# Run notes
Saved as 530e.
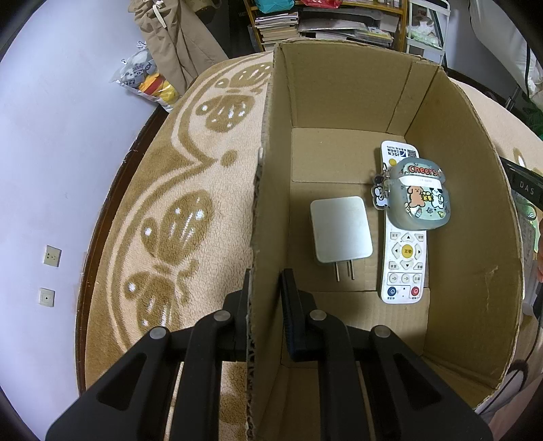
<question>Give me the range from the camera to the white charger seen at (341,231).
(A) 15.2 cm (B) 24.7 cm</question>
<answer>(A) 15.2 cm</answer>
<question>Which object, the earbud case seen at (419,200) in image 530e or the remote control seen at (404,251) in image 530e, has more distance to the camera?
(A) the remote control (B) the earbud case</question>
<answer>(A) the remote control</answer>
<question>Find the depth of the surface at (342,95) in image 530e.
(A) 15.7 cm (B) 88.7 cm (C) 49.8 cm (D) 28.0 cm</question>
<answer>(A) 15.7 cm</answer>
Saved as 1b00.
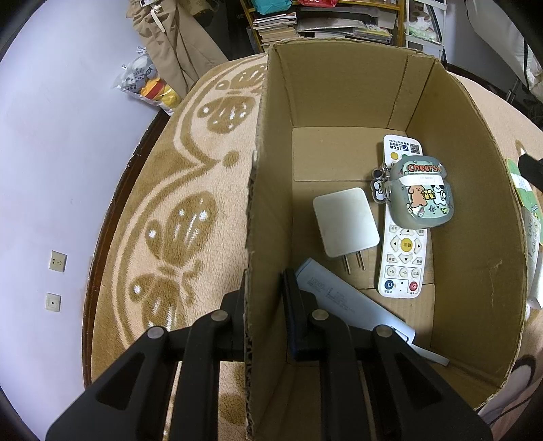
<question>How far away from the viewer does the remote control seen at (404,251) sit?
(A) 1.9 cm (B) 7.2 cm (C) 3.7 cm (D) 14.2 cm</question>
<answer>(D) 14.2 cm</answer>
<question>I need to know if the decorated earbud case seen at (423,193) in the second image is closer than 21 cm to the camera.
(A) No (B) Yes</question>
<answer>(B) Yes</answer>
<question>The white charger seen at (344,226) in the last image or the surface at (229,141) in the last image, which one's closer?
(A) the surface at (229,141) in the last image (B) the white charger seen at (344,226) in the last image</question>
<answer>(B) the white charger seen at (344,226) in the last image</answer>
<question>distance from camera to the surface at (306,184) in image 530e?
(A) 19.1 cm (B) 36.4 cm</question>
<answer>(A) 19.1 cm</answer>
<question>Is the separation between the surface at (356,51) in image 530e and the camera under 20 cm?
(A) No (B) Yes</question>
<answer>(B) Yes</answer>
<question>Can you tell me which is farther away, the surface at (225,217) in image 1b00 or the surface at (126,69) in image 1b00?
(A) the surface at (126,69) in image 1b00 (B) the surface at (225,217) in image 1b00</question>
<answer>(A) the surface at (126,69) in image 1b00</answer>
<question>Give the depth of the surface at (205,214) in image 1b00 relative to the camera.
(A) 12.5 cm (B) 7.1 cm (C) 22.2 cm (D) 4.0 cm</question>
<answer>(C) 22.2 cm</answer>
